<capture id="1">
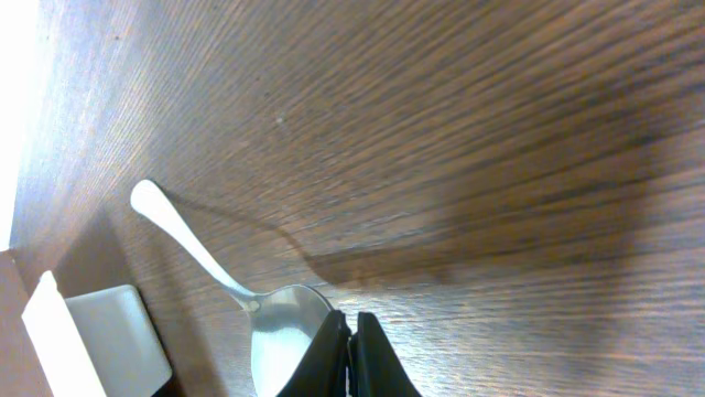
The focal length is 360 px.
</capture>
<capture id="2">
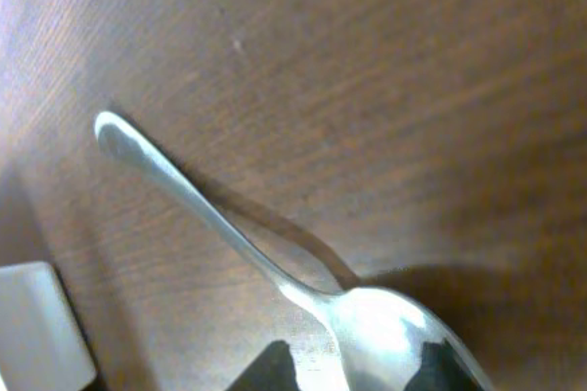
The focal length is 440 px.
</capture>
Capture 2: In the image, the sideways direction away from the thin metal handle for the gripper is right.
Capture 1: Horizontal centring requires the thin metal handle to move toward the right.
